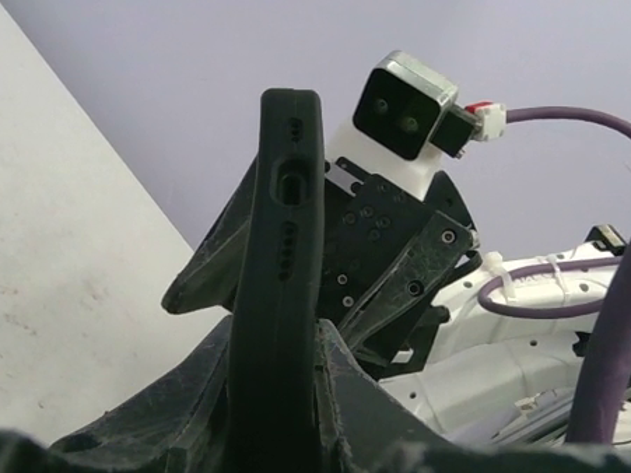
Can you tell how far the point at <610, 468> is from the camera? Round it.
Roughly 0.03m
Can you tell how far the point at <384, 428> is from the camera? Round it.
Roughly 0.08m
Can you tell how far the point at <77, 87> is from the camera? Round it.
Roughly 0.83m
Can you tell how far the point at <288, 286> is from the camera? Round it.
Roughly 0.08m
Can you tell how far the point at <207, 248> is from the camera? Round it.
Roughly 0.26m
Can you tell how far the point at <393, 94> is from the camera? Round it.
Roughly 0.30m
